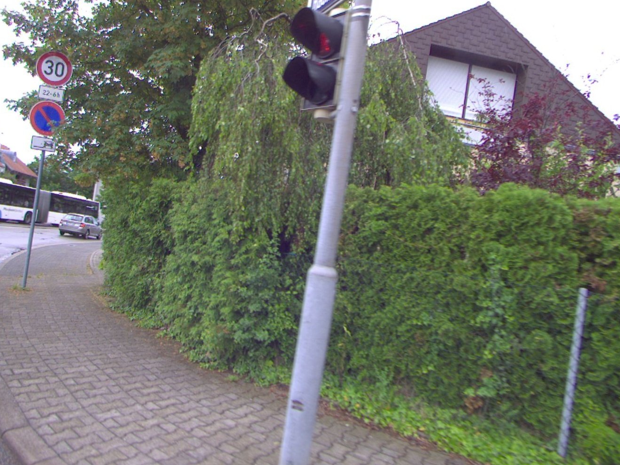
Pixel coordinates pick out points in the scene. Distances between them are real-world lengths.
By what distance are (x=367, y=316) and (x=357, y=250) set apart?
610mm

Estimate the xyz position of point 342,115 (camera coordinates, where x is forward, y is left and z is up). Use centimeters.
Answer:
(255, -17, 62)

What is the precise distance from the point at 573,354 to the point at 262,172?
119 inches

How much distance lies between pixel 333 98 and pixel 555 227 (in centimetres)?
221

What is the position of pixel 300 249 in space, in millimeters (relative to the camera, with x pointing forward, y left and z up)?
(4827, 109, -170)

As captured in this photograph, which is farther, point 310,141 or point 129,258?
point 129,258

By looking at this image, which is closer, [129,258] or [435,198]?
[435,198]

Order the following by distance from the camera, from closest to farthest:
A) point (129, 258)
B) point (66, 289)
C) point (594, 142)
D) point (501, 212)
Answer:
point (501, 212) < point (594, 142) < point (129, 258) < point (66, 289)

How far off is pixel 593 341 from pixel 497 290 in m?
0.78

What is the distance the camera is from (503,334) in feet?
12.2

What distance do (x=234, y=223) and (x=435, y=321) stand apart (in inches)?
86.3

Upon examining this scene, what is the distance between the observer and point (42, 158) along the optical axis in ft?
30.5

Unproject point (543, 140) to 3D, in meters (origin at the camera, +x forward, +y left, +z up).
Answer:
(5.43, -2.61, 1.00)

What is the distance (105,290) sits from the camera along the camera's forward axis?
27.6 feet

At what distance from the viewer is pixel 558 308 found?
12.1ft

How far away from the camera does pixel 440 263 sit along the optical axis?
13.5 feet

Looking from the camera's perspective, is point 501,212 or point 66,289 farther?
point 66,289

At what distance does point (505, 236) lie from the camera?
12.9ft

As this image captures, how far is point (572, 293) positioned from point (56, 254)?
16.7 m

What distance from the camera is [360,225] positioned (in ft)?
14.5

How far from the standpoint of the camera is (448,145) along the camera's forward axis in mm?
5191

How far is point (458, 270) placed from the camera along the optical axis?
3998mm

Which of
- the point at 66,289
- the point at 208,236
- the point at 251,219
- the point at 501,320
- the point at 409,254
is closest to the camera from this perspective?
the point at 501,320
